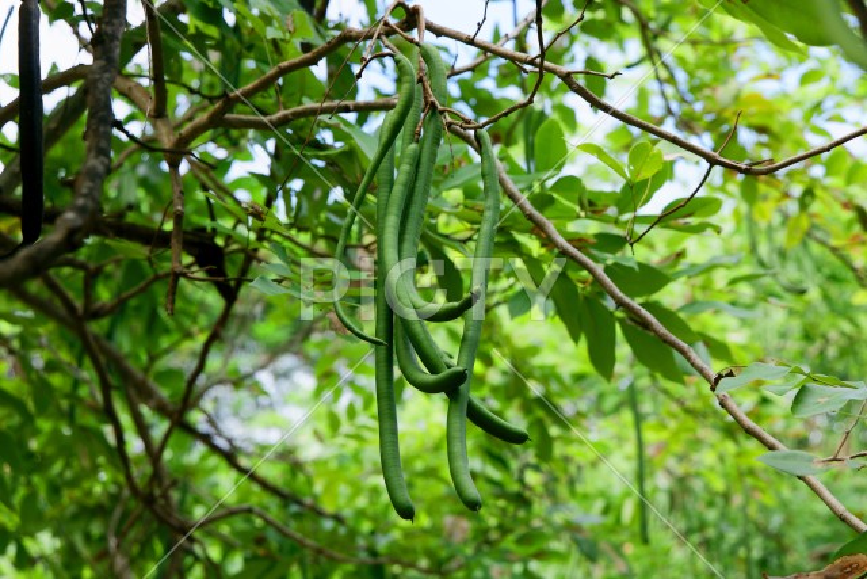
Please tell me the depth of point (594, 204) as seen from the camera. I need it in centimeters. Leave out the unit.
159.0
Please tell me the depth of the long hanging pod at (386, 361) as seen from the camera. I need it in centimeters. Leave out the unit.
112.0
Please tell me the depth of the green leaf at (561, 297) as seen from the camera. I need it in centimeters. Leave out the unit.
157.9
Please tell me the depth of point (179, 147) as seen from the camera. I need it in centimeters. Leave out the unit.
148.6
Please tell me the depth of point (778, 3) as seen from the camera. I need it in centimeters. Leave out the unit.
125.2
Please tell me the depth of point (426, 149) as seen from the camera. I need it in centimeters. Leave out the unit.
117.6
